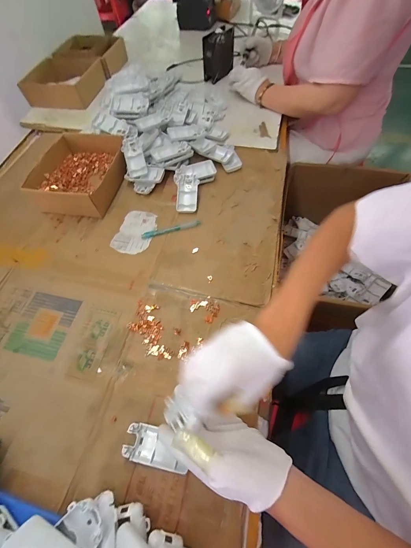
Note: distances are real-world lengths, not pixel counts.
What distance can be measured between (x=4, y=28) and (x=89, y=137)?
1160 mm

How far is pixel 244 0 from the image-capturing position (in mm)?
1022

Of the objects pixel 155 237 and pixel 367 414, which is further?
pixel 155 237

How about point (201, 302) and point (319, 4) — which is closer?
point (201, 302)

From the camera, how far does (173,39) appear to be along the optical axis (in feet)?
3.54

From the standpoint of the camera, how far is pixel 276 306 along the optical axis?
1.497 ft

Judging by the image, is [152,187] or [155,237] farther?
[152,187]

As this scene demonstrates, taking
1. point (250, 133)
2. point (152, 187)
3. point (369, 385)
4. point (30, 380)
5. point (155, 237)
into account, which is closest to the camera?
point (369, 385)

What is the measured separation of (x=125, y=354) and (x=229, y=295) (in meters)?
0.21

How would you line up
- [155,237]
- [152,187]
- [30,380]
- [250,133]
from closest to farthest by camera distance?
[30,380] < [155,237] < [152,187] < [250,133]

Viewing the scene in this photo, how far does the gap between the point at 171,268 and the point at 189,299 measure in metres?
0.08

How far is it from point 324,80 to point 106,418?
0.82 metres

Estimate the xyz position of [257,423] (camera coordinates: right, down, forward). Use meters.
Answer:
(0.078, 0.223, 0.377)

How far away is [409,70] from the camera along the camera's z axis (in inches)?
65.47

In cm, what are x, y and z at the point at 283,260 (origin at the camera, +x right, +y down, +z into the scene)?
(26.2, -4.4, 84.1)

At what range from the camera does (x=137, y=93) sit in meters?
0.63

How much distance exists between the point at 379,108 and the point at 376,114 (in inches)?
0.58

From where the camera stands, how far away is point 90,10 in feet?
3.66

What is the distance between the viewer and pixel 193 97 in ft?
2.40

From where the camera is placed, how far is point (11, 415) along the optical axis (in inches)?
15.17

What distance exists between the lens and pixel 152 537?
0.926 feet

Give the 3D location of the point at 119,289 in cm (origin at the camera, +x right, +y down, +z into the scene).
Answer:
(-16.6, 3.1, 48.3)

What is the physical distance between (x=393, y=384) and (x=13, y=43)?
1929 millimetres
